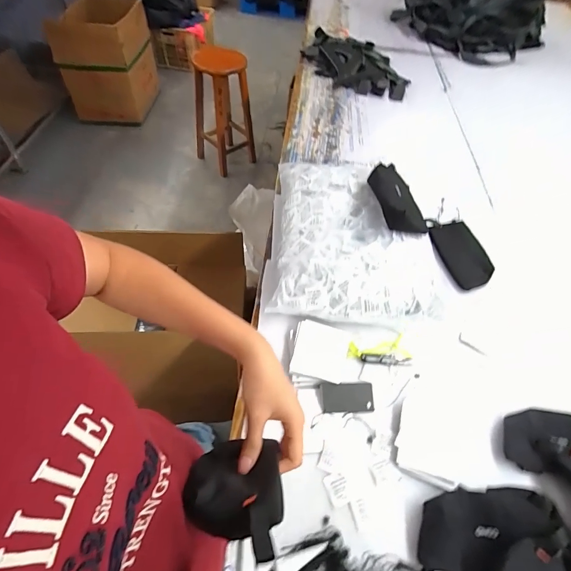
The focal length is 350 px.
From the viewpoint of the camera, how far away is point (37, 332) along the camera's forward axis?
0.664ft

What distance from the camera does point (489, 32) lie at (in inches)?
70.95

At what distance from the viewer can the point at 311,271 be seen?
26.54 inches

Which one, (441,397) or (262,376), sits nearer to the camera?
(262,376)

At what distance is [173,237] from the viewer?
1071 millimetres

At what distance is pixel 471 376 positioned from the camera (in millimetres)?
663

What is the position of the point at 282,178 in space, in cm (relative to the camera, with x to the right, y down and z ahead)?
(-0.7, -27.8, 90.4)

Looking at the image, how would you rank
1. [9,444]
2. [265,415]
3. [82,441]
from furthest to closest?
[265,415], [82,441], [9,444]

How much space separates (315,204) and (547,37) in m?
2.165

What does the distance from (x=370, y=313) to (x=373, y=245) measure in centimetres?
13.5

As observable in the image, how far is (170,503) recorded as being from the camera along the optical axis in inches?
11.13

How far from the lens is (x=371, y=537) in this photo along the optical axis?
19.48 inches

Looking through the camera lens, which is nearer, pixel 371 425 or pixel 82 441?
pixel 82 441

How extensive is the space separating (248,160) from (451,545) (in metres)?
2.203

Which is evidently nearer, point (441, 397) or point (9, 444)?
point (9, 444)

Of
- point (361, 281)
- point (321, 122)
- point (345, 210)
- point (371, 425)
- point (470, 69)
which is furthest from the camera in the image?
point (470, 69)

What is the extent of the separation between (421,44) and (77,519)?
235.0 centimetres

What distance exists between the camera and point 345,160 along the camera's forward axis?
1.072 meters

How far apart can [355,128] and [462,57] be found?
99.3 centimetres

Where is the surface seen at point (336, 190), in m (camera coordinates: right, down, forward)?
(0.116, -0.216, 0.791)

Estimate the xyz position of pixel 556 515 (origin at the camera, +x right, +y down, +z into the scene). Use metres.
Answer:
(0.390, 0.331, 0.507)

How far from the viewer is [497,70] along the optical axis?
166.4cm

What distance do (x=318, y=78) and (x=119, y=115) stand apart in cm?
163.2
